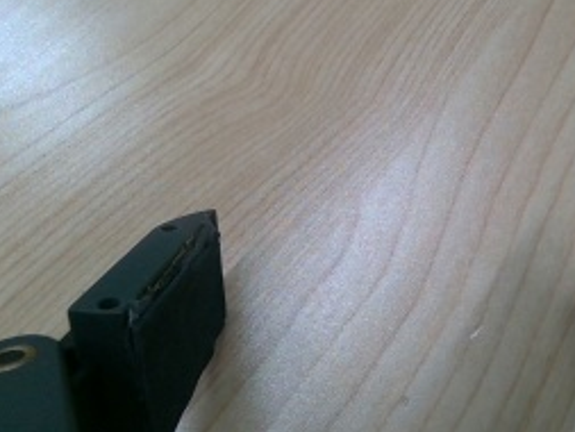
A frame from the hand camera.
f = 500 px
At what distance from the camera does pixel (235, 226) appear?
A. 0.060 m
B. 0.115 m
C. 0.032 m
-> B.
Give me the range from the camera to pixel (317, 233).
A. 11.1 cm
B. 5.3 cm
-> A.
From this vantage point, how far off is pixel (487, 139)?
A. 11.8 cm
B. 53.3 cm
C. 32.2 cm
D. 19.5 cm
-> A.
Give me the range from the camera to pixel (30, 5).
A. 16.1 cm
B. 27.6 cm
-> A.
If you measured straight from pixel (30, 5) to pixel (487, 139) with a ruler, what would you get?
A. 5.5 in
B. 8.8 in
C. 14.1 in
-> A.
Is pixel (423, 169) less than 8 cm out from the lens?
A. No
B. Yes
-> A.
